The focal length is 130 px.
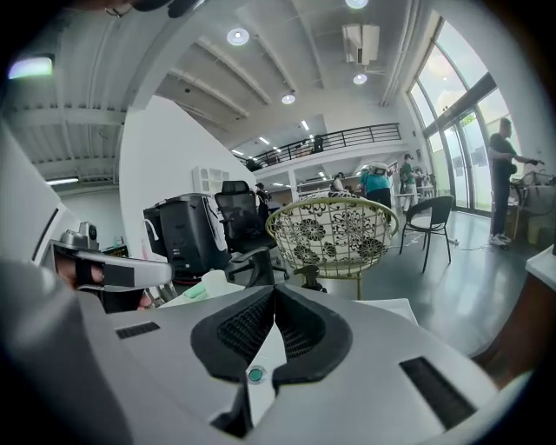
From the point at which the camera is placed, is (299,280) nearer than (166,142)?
Yes

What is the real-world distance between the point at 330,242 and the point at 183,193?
9.550 ft

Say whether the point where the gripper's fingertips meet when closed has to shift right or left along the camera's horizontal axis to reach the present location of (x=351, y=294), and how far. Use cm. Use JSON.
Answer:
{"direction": "right", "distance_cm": 58.1}

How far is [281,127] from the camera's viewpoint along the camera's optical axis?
5.049m

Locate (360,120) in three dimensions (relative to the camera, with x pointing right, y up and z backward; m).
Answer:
(3.216, 3.908, -3.850)

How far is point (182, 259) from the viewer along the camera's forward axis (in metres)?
1.269

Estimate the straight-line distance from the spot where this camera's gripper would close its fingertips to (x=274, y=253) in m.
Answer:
1.651

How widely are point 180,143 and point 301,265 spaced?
3358 millimetres

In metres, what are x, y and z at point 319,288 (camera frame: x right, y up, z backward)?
(0.088, -0.143, -0.251)

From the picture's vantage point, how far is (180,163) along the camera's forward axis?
7.333ft

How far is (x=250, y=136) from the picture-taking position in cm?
557.7

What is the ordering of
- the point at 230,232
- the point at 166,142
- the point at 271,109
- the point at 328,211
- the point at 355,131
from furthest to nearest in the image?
the point at 271,109 → the point at 355,131 → the point at 166,142 → the point at 230,232 → the point at 328,211

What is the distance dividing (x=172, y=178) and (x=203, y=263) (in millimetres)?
1941

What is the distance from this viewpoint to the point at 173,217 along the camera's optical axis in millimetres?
1236

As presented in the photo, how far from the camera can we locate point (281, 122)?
4.914 meters

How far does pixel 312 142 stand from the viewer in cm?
507.0

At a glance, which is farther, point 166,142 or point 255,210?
point 166,142

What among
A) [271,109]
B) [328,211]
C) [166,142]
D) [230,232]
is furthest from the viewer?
[271,109]

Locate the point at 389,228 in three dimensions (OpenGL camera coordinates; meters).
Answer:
(0.331, -0.023, -0.316)

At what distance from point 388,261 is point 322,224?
4.728 ft

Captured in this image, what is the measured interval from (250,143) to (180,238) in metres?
6.122

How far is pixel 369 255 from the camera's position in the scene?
14.40 inches

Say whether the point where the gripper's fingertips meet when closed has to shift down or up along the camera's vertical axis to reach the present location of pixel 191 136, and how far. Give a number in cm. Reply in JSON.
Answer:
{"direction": "up", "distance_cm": 207.0}

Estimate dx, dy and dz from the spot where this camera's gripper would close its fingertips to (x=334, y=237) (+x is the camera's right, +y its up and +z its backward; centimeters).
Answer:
(17.2, 0.3, -25.0)

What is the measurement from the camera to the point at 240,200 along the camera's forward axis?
1507mm

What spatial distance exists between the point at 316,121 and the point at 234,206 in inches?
214.94

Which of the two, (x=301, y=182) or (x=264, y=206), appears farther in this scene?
(x=301, y=182)
